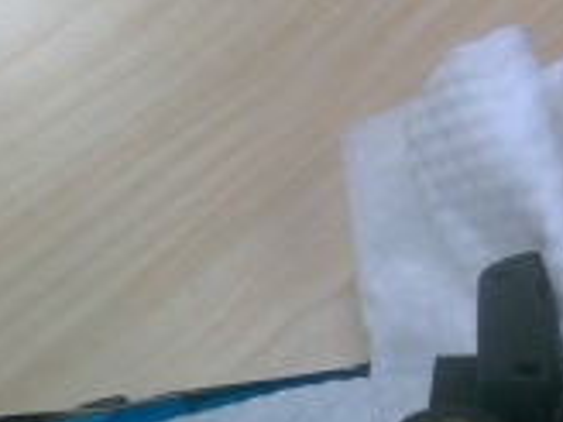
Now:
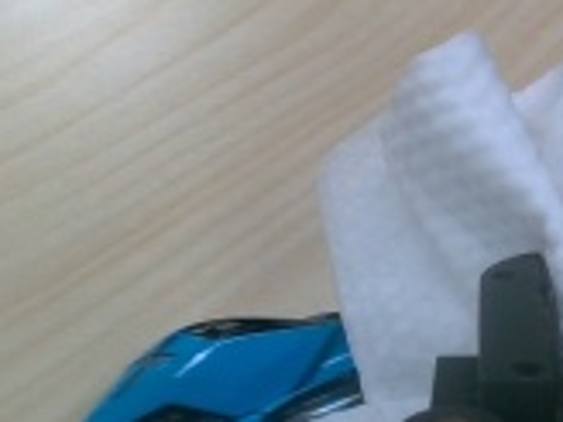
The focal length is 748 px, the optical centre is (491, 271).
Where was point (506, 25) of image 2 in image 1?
[354, 24]
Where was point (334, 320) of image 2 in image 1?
[108, 409]
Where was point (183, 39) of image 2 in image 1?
out of view
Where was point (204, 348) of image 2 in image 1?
out of view
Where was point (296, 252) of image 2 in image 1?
[103, 310]
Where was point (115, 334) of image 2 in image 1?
out of view
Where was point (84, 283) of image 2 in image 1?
out of view
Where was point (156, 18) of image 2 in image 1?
out of view
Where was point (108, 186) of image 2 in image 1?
out of view
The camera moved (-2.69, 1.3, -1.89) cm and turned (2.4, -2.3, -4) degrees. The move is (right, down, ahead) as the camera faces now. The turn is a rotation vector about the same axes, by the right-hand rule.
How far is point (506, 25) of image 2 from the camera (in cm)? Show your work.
In image 1: (354, 24)
Lens distortion: small
Corrected for the turn = (354, 24) rotated by (-2.4, 2.3, 4) degrees = (402, 52)
Disparity in x = 402 − 506 = -104 px
Pixels from centre = 402 − 491 = -89 px
Depth = (focal length × move right − pixels from centre × move ahead) / disparity = (748 × (-2.69) − (-89) × (-1.89)) / (-104) = (-2012.12 − 168.21) / (-104) = -2180.33 / (-104) = 21.0 cm
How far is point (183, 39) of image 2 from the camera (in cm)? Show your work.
In image 1: out of view, so can't triangulate
Estimated depth ≈ 19.2 cm
